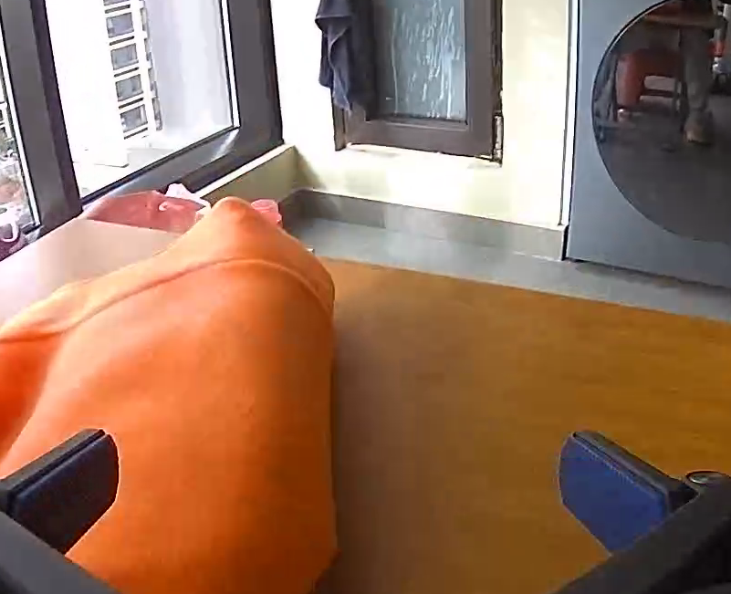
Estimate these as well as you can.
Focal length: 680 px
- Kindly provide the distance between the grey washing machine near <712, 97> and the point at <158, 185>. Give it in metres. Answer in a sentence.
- distance from the grey washing machine near <712, 97> to the point at <158, 185> is roughly 1.244 m
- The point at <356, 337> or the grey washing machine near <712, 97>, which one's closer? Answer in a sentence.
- For the grey washing machine near <712, 97> versus the point at <356, 337>, closer to the camera is the point at <356, 337>.
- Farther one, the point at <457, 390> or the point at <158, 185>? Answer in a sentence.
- Between the point at <457, 390> and the point at <158, 185>, the greater distance from the camera belongs to the point at <158, 185>.
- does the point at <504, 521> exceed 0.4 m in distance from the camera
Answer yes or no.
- No.
